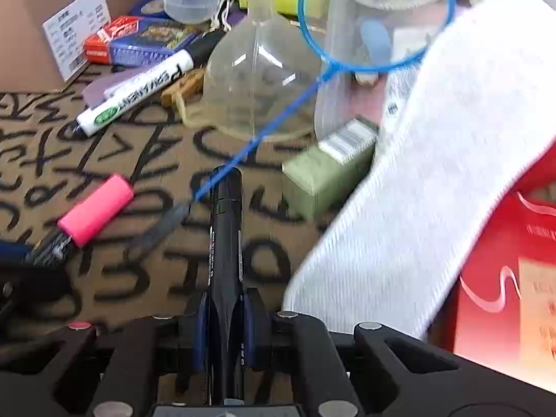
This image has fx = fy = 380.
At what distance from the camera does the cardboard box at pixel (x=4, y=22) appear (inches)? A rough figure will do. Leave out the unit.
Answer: 9
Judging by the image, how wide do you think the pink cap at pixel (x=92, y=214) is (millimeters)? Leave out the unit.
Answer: 17
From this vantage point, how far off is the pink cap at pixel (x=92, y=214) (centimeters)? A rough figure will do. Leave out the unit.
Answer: 19
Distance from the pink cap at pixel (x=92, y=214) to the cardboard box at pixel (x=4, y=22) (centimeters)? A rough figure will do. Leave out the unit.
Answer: 18
